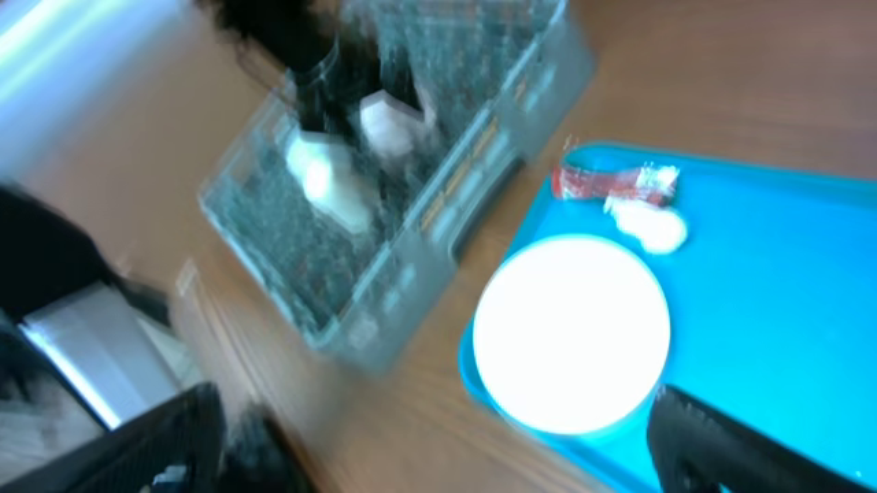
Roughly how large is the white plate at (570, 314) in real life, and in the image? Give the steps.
Physical span ~ 19.4 cm
Edge pixels: (572, 236), (572, 433)
Apparent span = 433 - 236 = 197 px
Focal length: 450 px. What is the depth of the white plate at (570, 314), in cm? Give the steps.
Distance from the camera = focal length * physical span / apparent span = 450 * 19.4 / 197 = 44.3 cm
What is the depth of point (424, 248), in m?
0.509
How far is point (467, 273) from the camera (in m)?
0.543
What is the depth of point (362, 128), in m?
0.483
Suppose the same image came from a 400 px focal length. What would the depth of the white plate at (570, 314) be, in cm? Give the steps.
Distance from the camera = focal length * physical span / apparent span = 400 * 19.4 / 197 = 39.4 cm
